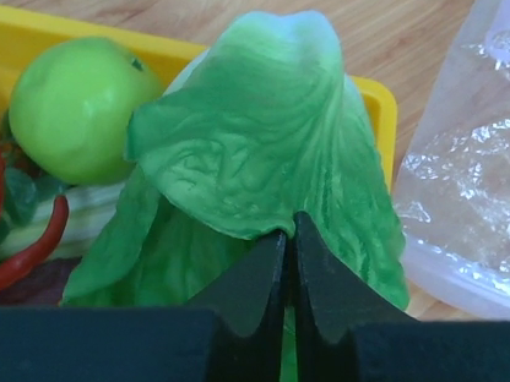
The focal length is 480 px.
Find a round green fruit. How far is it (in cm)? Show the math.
Location: (77, 96)
Endpoints: (53, 175), (109, 39)
Size in pixels = √((109 - 53)² + (175 - 39)²) = 147 px
True size ≈ 7.5 cm
Depth = focal length · true size / size in pixels = 480 · 7.5 / 147 = 24.5 cm
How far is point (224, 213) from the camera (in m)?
0.135
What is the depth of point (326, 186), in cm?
15.4
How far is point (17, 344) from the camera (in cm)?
3.7
